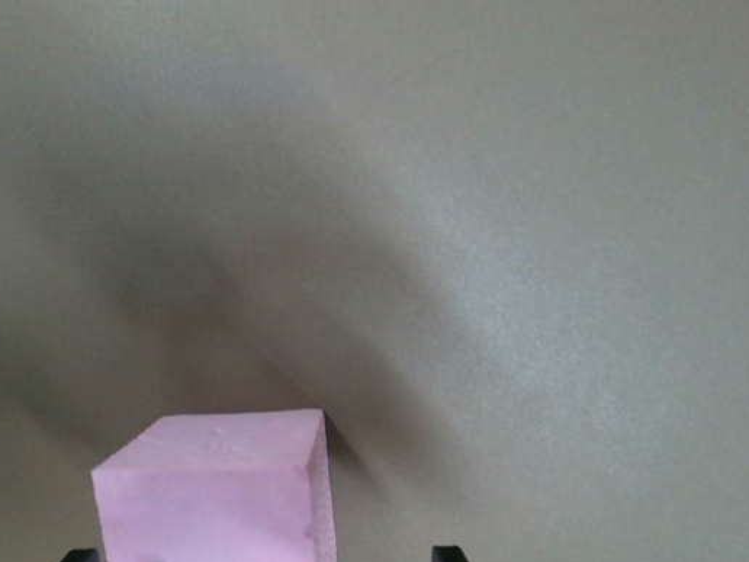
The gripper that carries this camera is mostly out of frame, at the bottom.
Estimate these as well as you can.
How far does the pink block sit from the gripper fingertips? Reply in plain English. -> Around 2.0 centimeters to the pink block.
